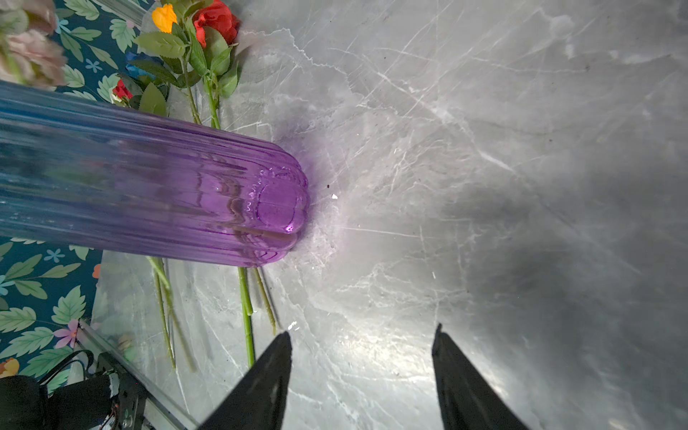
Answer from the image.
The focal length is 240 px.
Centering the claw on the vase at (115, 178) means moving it 13.7 centimetres left and 4.0 centimetres up.
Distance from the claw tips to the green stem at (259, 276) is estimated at 18.0 centimetres.
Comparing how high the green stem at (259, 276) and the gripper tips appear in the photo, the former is higher.
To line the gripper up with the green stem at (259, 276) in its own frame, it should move 9.8 centimetres left and 8.0 centimetres down.
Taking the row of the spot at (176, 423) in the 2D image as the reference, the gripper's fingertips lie above it.
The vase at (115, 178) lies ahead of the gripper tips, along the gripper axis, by 7.0 centimetres.
